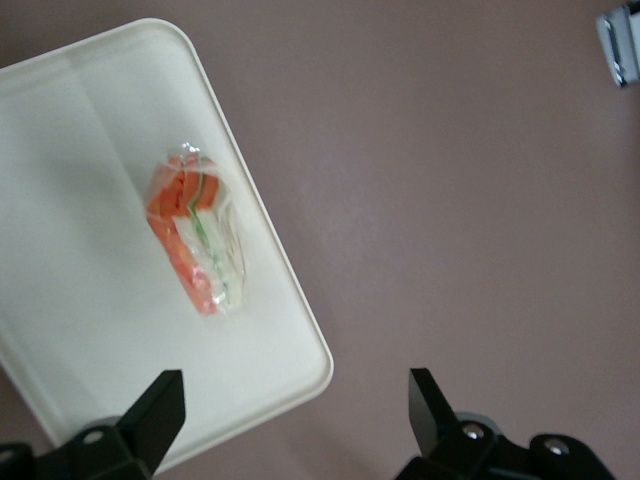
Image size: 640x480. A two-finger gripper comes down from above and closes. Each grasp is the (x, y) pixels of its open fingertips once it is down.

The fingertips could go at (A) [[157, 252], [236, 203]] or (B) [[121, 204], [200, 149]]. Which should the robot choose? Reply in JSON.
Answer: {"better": "A", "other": "slips"}

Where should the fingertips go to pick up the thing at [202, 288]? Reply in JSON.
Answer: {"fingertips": [[142, 250], [246, 217]]}

